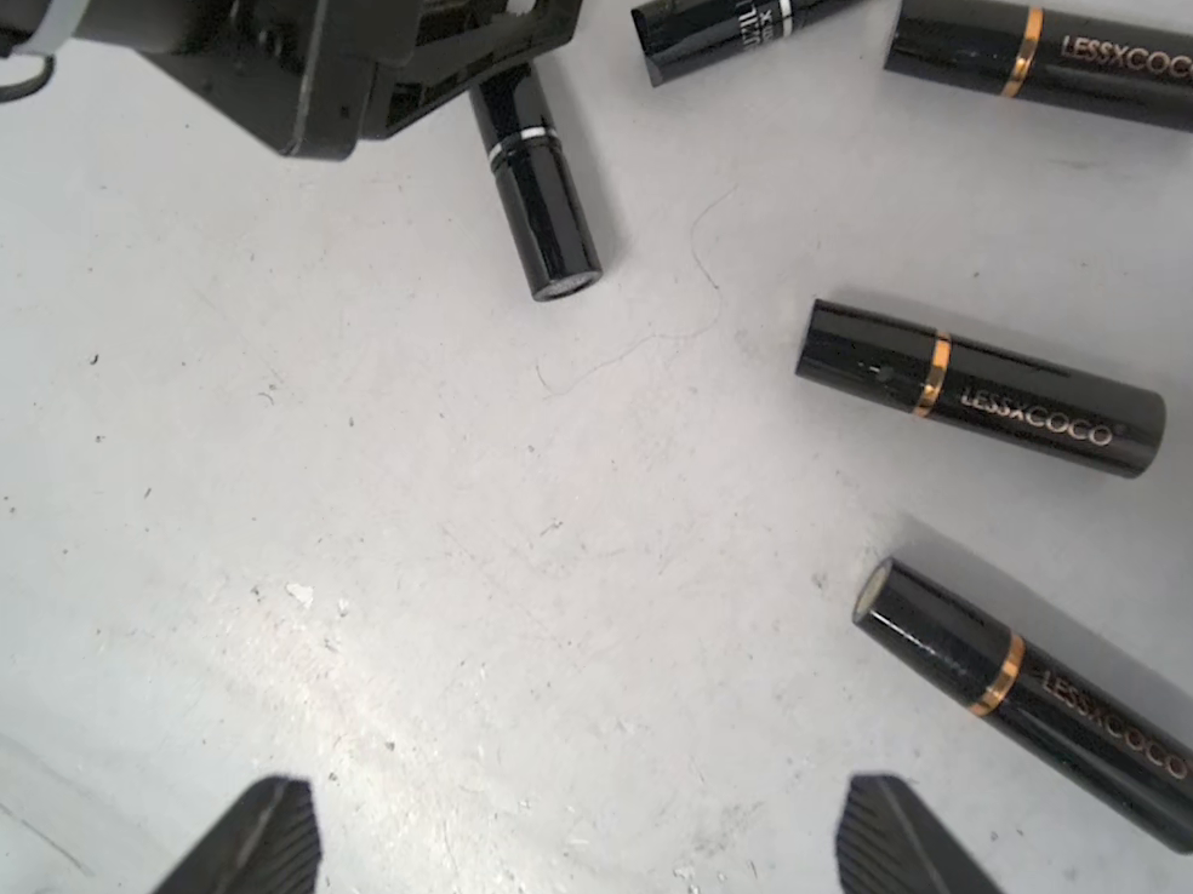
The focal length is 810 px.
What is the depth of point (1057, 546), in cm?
19.7
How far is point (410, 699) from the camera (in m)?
0.226
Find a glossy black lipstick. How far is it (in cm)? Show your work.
Pixel: (992, 671)
Opposite edges: (1019, 741), (1069, 668)
Apparent size = √((1069 − 1019)² + (741 − 668)²) = 88 px
Real size ≈ 1.9 cm
Depth = focal length × real size / apparent size = 810 × 1.9 / 88 = 17.5 cm
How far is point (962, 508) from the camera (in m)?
0.202
